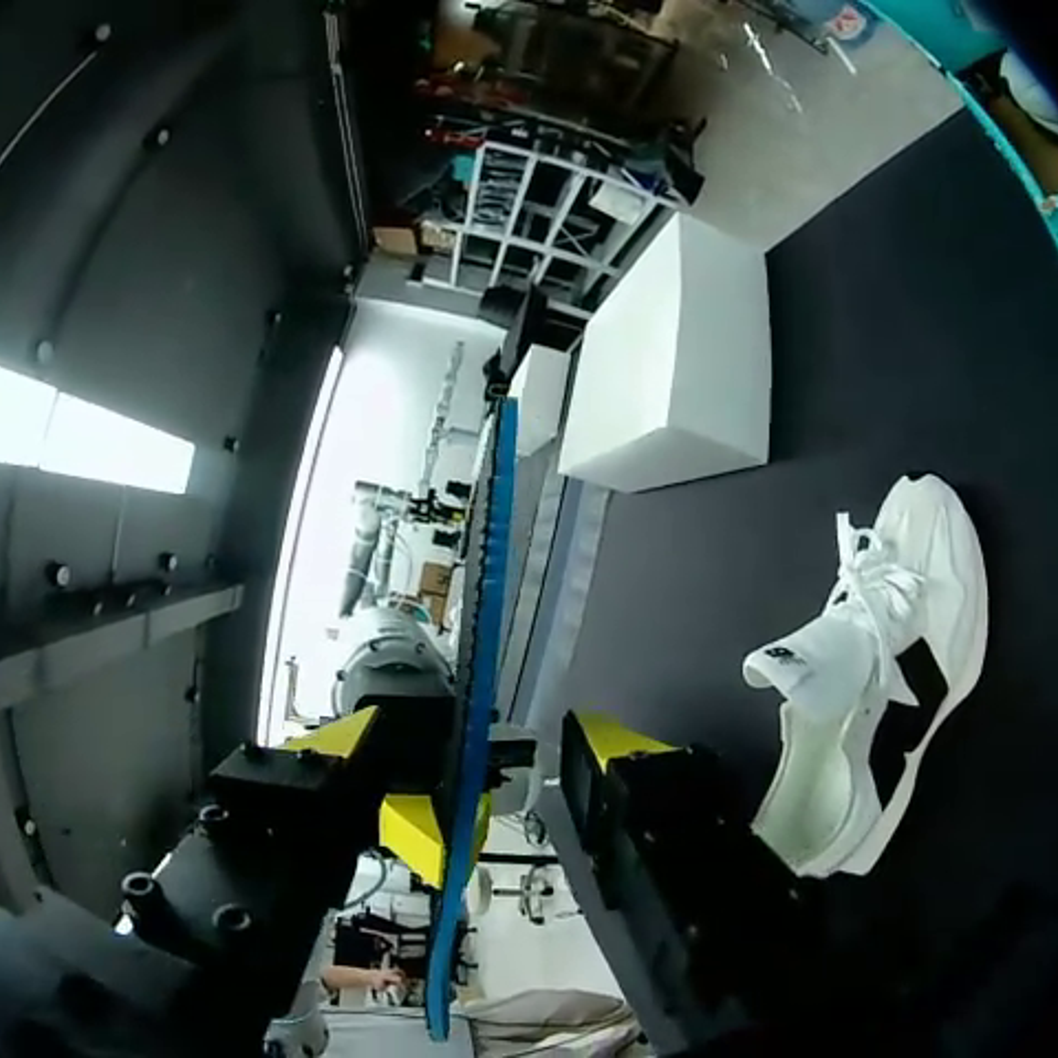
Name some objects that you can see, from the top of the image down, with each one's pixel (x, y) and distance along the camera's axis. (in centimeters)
- white metal rack: [505, 232], 325.2 cm
- cardboard box: [435, 236], 382.5 cm
- cardboard box: [400, 241], 403.2 cm
- white box: [538, 384], 150.6 cm
- white box: [673, 386], 41.6 cm
- cardboard box: [435, 578], 448.6 cm

